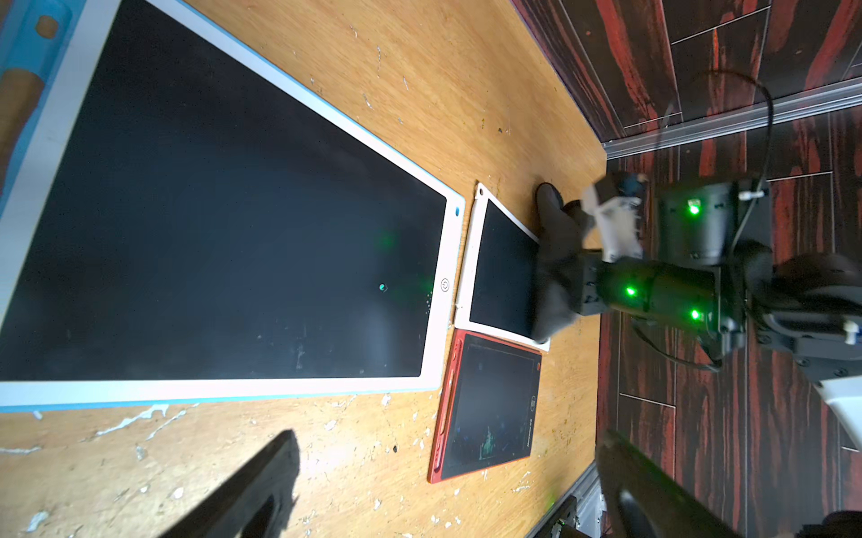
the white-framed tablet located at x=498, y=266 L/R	right
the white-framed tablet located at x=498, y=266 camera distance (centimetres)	39
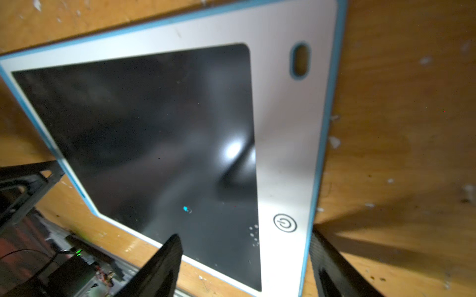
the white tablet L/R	left
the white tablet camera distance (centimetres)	9
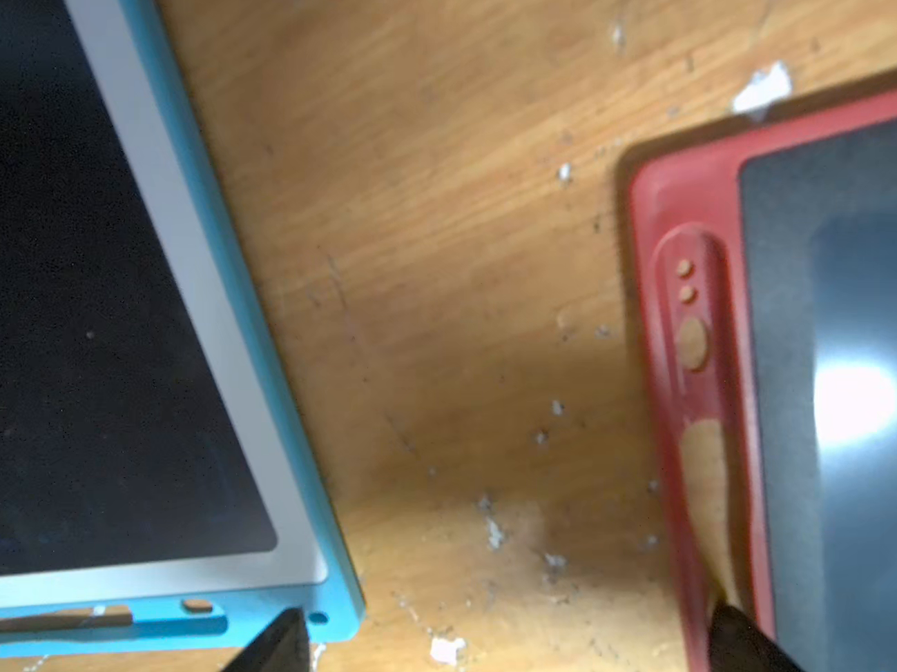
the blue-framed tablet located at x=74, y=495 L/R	left
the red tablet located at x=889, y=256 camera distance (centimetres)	6
